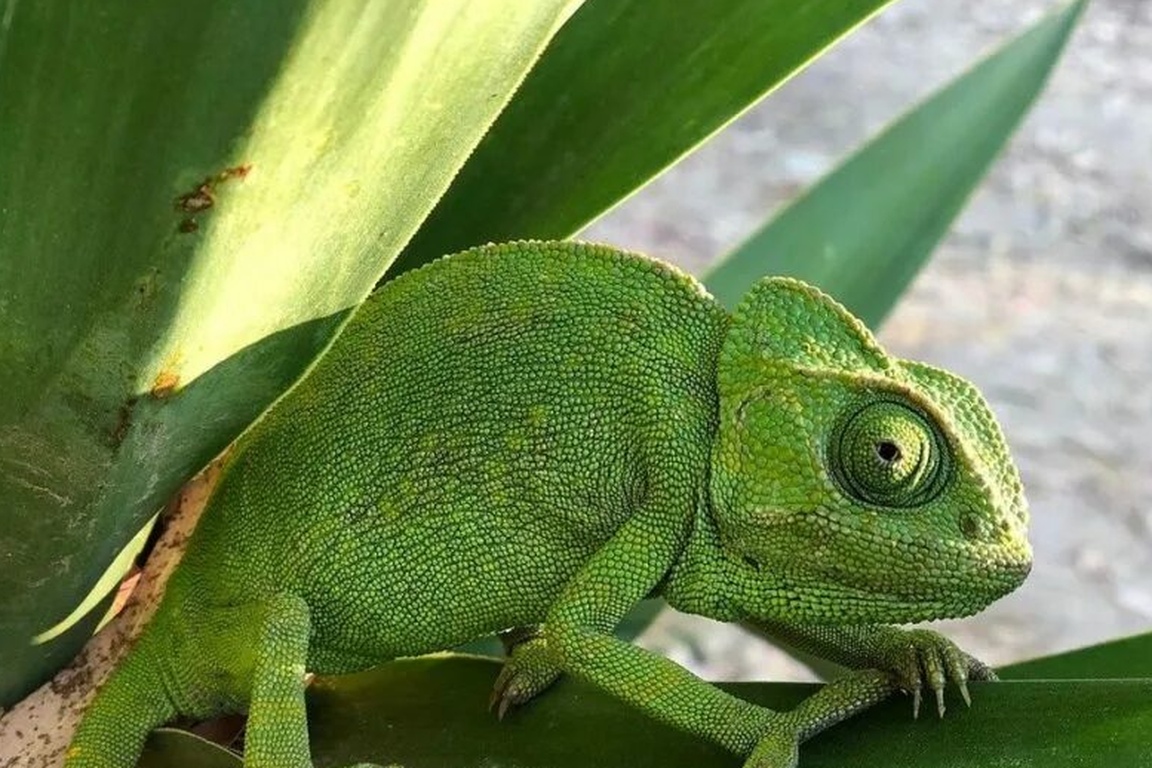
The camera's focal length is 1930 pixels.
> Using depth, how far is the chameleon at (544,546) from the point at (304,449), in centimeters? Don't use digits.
three centimetres
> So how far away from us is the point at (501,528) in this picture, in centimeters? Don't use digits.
twenty-four centimetres
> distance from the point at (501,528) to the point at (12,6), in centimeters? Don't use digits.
ten centimetres
